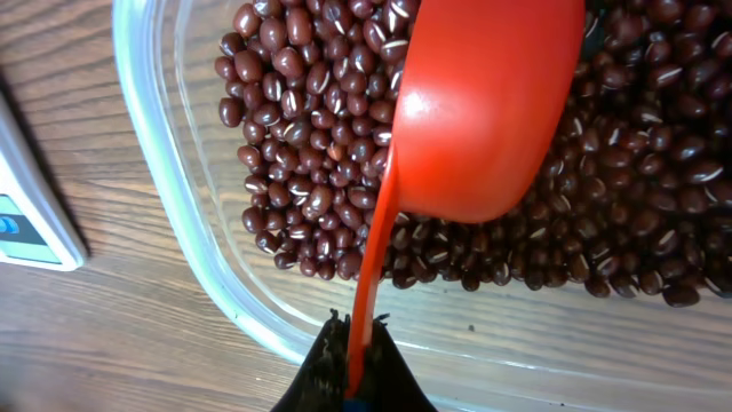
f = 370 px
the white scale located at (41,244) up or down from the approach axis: down
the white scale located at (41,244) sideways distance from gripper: left: 20.8 centimetres
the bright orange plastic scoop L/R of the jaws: right
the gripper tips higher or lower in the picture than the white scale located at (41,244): lower
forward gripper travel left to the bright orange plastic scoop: 0.6 centimetres
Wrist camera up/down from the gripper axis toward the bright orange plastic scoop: up
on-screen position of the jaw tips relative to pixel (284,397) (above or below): above
